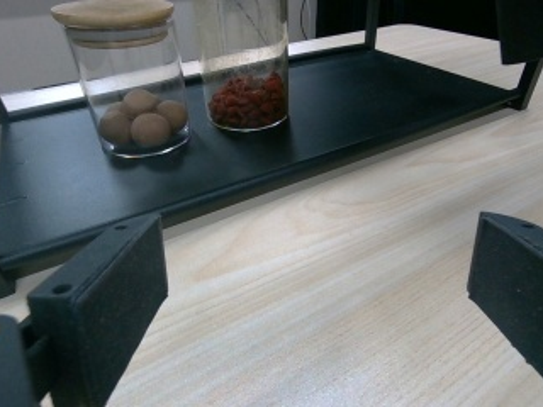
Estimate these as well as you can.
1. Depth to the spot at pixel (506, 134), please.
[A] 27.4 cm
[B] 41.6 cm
A
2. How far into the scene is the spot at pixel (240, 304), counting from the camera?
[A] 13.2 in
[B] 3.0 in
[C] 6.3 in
C
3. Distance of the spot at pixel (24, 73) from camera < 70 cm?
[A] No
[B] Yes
A
